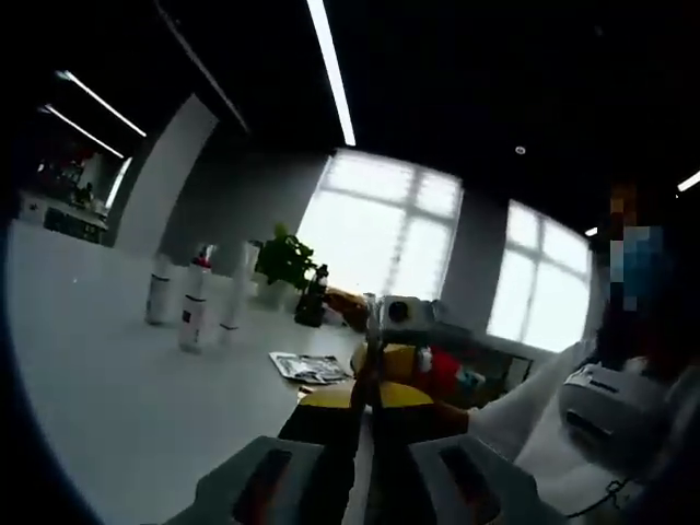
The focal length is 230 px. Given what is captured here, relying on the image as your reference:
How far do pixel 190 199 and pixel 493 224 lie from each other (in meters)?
3.919

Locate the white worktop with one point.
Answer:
(120, 382)

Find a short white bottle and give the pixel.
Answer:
[160, 299]

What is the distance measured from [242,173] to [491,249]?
3.300 metres

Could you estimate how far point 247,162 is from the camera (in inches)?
105.26

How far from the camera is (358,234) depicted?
7.961 ft

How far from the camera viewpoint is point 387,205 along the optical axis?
2.437 metres

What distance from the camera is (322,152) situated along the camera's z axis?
2.579 meters

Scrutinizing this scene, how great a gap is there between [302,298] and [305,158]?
2.246m

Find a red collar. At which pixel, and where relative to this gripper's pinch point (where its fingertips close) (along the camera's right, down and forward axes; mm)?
[201,263], offset (-306, -75, 246)

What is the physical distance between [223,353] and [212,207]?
3.110 m

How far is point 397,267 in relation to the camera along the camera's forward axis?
2345mm

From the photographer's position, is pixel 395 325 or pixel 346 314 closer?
pixel 395 325

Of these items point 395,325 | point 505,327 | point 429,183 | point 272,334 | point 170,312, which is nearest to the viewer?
point 395,325

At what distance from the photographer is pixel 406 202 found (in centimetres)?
242.1

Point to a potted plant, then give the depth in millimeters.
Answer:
(284,268), 1021 millimeters

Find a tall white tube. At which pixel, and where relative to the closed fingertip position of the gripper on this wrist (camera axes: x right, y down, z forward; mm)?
(234, 289), offset (-216, -27, 233)

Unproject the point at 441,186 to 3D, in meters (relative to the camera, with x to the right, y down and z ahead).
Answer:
(0.912, -1.017, 2.400)

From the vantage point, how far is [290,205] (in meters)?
2.529

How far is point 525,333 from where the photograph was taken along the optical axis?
6.912 ft

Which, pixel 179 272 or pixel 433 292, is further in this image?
pixel 433 292

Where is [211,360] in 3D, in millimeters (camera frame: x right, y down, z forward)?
(-225, 127, 277)
